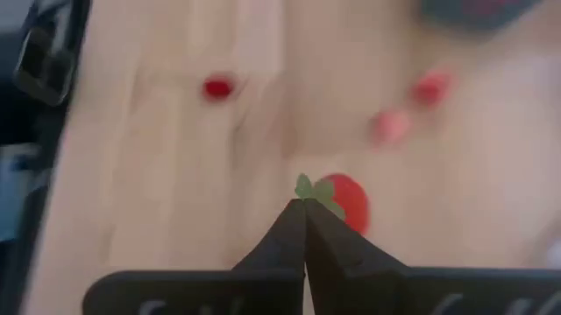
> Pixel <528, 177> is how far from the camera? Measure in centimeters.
23.1cm.
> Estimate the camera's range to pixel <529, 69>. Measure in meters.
0.259m.
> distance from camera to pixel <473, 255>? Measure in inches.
8.5in.
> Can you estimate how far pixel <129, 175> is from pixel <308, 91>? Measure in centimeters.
17.1cm.
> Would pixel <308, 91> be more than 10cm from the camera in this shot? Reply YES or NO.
YES.
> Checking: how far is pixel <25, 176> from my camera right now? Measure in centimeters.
24.0cm.
